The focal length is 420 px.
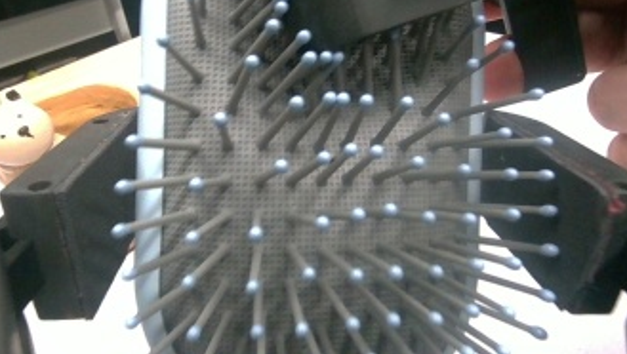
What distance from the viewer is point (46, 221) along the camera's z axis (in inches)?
2.48

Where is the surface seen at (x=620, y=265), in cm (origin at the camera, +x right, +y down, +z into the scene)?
(5.0, 1.5, 7.1)

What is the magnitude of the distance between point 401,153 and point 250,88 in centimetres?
3.4

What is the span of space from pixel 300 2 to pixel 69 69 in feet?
1.56

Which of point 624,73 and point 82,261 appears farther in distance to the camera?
point 624,73

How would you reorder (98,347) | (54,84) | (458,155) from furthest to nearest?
(54,84)
(98,347)
(458,155)

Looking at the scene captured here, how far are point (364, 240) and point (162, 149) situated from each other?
0.148ft

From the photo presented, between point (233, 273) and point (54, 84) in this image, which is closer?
point (233, 273)

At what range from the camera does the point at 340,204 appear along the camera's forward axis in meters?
0.09

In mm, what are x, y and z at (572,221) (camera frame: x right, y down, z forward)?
(44, 8, 73)

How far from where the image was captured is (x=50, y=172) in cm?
6.7

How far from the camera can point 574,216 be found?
7.2 cm

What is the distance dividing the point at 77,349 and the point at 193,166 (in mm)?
167

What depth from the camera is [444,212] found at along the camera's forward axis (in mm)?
89

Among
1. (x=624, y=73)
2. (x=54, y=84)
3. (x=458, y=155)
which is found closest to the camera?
(x=458, y=155)

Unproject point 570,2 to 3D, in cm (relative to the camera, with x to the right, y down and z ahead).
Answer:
(7.4, -5.0, 12.0)

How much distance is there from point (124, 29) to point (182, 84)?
1823 millimetres

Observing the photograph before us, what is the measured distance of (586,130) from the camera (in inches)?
12.72

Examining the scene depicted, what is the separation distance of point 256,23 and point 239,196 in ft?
0.11

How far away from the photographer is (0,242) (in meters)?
0.06

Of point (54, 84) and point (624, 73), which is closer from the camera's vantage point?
point (624, 73)

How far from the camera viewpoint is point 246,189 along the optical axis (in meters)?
0.08

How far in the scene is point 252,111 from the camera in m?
0.08
